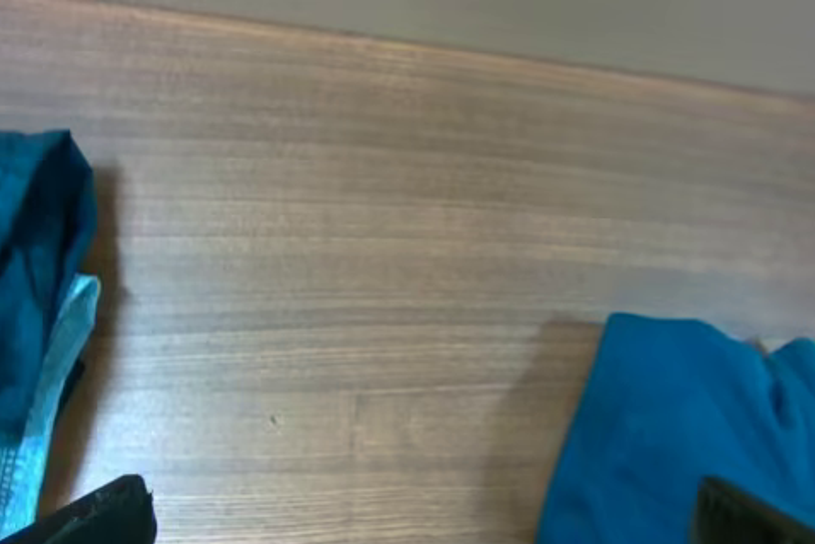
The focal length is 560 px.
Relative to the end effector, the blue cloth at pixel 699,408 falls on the right.
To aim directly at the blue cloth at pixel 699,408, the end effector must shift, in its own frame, down.
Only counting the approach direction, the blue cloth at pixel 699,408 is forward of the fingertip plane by 10 inches.
